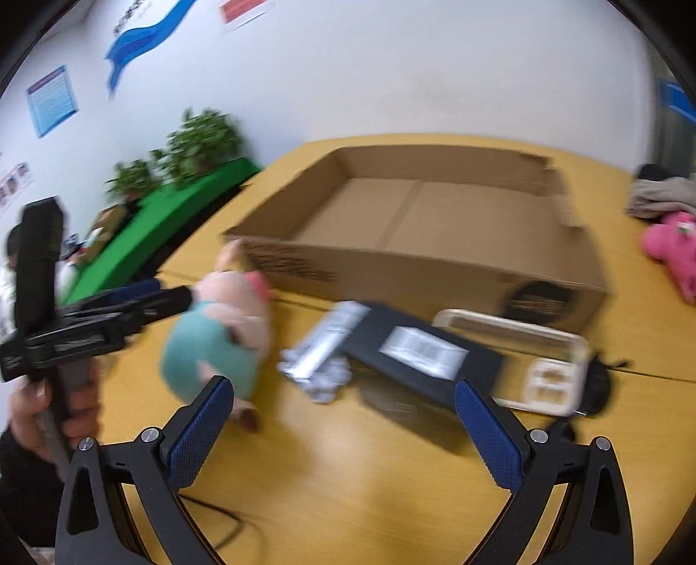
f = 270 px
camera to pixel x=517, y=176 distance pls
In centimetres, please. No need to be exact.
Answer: Approx. 35 cm.
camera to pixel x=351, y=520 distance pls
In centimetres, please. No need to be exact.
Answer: Approx. 16 cm.
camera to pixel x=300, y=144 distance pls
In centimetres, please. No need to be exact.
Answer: Approx. 99 cm.
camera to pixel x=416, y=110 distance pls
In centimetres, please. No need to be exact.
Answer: Approx. 71 cm.
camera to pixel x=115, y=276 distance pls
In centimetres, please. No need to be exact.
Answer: Approx. 70 cm.
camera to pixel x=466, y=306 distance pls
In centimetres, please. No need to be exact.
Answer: Approx. 23 cm.
